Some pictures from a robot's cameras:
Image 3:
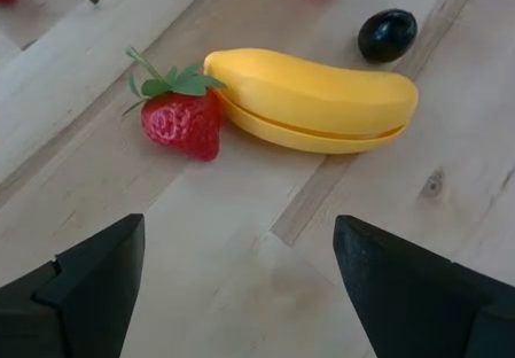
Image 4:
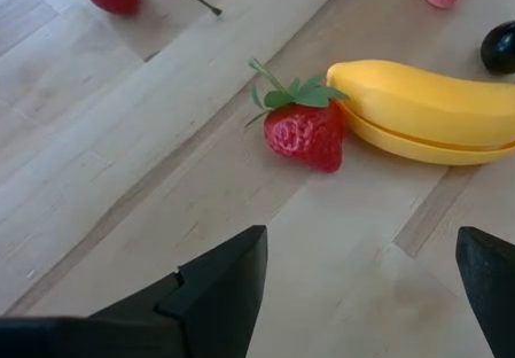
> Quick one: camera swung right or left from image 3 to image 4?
left
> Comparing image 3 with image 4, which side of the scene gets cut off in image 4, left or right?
right
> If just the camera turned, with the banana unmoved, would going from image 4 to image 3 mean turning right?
yes
